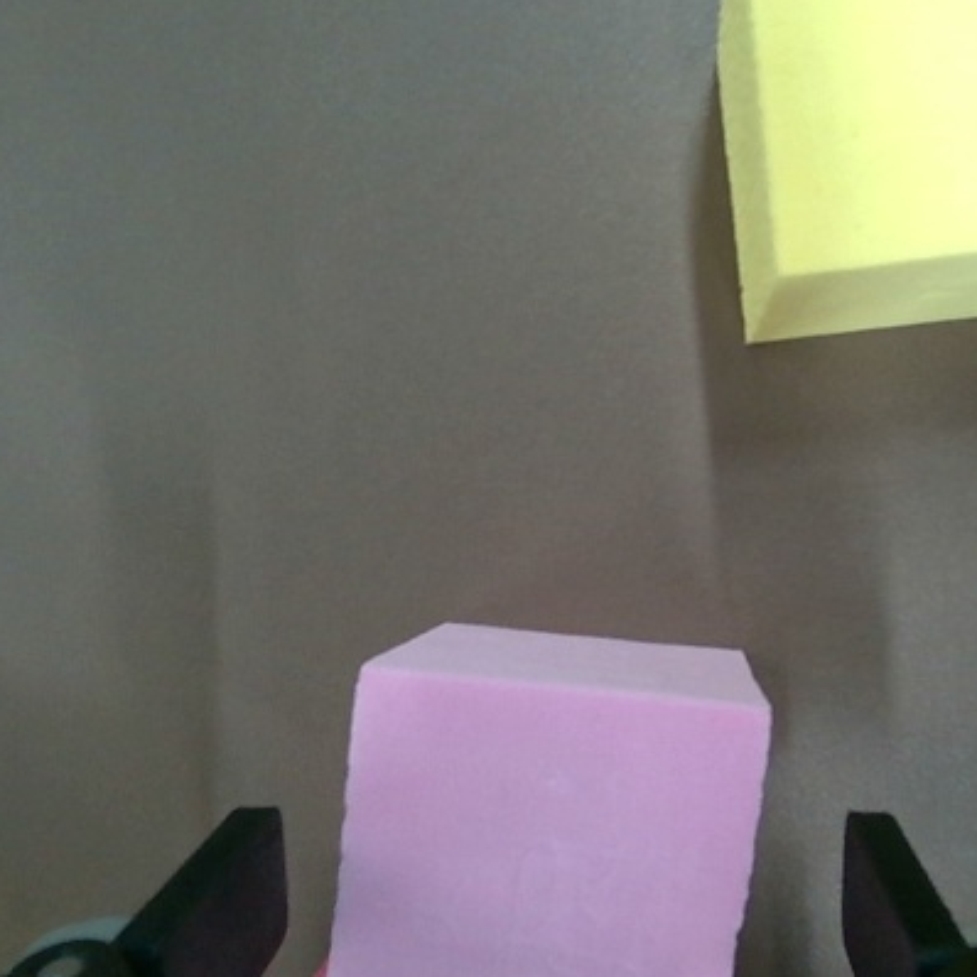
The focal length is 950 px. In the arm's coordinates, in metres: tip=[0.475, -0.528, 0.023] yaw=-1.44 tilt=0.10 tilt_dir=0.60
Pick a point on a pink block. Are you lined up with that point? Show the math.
Pink block: at (553, 801)
Spot straight below the gripper: (564, 866)
Offset right in the image ≈ 0.003 m
Offset up in the image ≈ 0.021 m
Image right, in the arm's axes = (cos(yaw), sin(yaw)) = (cos(-1.44), sin(-1.44)) = (0.130, -0.991)
Image up, in the arm's axes = (-sin(yaw), cos(yaw)) = (0.991, 0.130)
Move = offset right × image right + offset up × image up = 0.003 × (0.130, -0.991) + 0.021 × (0.991, 0.130) = (0.021, 0.000) m
Target = tip + move = (0.475, -0.528) + (0.021, 0.000) = (0.496, -0.528) m
Length of the move = √(0.021² + 0.000²) = 0.021 m
Lined up (within 0.02 m)? 0.021 ≥ 0.02, so no
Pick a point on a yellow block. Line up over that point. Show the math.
Yellow block: at (968, 101)
Spot straight below the gripper: (564, 866)
Offset right in the image ≈ 0.062 m
Offset up in the image ≈ 0.118 m
Image right, in the arm's axes = (cos(yaw), sin(yaw)) = (cos(-1.44), sin(-1.44)) = (0.130, -0.991)
Image up, in the arm's axes = (-sin(yaw), cos(yaw)) = (0.991, 0.130)
Move = offset right × image right + offset up × image up = 0.062 × (0.130, -0.991) + 0.118 × (0.991, 0.130) = (0.125, -0.046) m
Target = tip + move = (0.475, -0.528) + (0.125, -0.046) = (0.600, -0.574) m
Length of the move = √(0.125² + (-0.046)²) = 0.133 m
Lined up to begin with (within 0.02 m)? 0.133 ≥ 0.02, so no
